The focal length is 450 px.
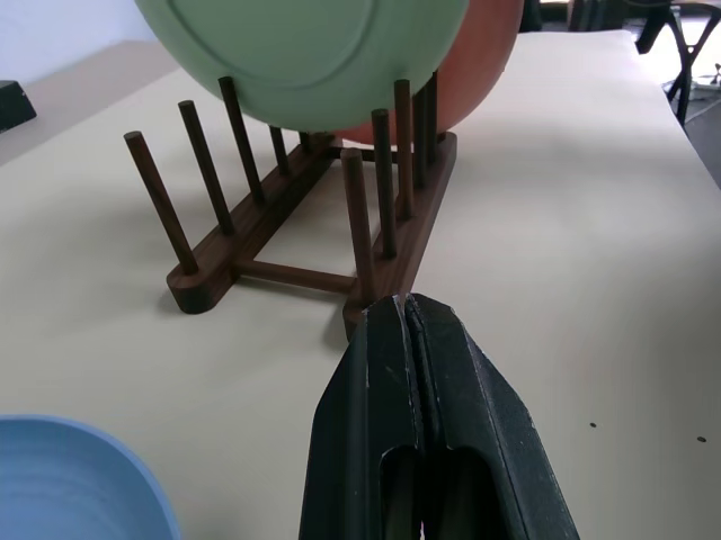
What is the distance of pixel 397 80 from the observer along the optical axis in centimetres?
22.5

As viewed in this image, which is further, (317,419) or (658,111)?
(658,111)

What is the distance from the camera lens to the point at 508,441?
62 mm

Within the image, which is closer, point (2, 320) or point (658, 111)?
point (2, 320)

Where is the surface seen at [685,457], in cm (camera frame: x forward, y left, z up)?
(16.6, -12.3, -7.1)

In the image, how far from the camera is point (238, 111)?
0.270 m

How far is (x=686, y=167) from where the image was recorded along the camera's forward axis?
0.320 meters

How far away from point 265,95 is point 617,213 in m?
0.235

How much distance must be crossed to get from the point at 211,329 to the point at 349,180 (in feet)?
0.385

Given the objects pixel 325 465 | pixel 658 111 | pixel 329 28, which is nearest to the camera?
pixel 325 465

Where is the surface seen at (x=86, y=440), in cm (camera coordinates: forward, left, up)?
(17.3, 10.8, -6.7)

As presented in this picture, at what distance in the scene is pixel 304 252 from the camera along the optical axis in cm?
28.4

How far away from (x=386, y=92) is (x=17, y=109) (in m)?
0.524

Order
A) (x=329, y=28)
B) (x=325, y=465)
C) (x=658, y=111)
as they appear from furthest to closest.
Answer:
(x=658, y=111) → (x=329, y=28) → (x=325, y=465)

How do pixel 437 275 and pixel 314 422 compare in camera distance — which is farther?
pixel 437 275

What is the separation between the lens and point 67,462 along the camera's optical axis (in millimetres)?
173

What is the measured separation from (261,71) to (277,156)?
0.077 meters

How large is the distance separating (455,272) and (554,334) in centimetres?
6.5

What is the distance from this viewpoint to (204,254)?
0.266 meters

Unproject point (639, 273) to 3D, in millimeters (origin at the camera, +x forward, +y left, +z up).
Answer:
(242, -153, -1)

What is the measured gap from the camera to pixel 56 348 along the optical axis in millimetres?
241

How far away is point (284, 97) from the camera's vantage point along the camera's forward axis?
0.260 meters

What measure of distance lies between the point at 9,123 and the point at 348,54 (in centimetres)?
51.0
